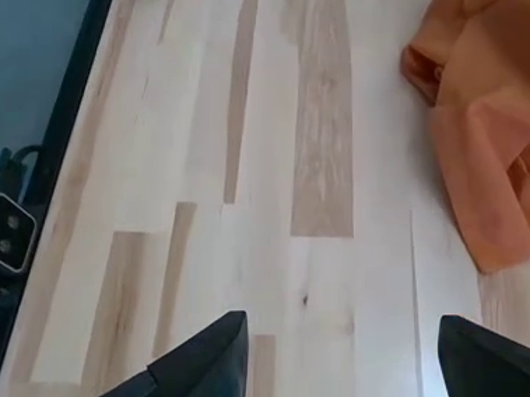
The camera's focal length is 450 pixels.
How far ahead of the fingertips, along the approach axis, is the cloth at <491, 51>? About 26.2 centimetres along the axis.
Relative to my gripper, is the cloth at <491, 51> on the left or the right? Right, that's it.
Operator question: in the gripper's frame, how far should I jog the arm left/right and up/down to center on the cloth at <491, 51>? It's 12.5 centimetres right and 7.9 centimetres up in the gripper's frame.
